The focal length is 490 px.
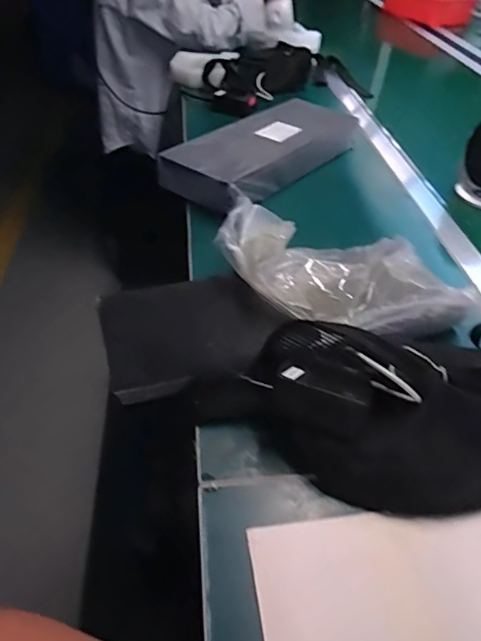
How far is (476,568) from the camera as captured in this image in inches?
13.77

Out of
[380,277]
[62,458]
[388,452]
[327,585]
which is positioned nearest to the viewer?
[327,585]

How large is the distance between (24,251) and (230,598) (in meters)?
1.674

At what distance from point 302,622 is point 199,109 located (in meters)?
1.063

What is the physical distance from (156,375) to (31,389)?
106.4 centimetres

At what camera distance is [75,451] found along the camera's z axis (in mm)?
1332

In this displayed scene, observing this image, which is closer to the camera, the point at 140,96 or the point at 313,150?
the point at 313,150

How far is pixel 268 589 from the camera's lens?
336 mm

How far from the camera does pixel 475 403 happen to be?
39.6 cm

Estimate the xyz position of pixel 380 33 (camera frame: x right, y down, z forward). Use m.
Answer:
(0.673, -1.382, 2.334)

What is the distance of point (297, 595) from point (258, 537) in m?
0.045

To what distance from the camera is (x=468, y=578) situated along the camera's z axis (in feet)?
1.136

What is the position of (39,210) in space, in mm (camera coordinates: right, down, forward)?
(-697, -382, 1683)

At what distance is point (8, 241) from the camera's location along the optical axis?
5.754 feet

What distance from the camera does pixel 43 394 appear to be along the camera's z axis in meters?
1.347

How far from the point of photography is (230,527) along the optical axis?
35.9 cm

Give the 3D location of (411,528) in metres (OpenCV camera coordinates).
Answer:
(0.129, 0.157, 0.366)

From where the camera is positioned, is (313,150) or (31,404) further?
(31,404)

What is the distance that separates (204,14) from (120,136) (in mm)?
431

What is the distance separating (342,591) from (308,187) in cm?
89.6

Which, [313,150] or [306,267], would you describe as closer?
[306,267]

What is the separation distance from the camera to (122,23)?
124.3 centimetres

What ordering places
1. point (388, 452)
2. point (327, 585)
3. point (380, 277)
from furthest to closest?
point (380, 277) > point (388, 452) > point (327, 585)
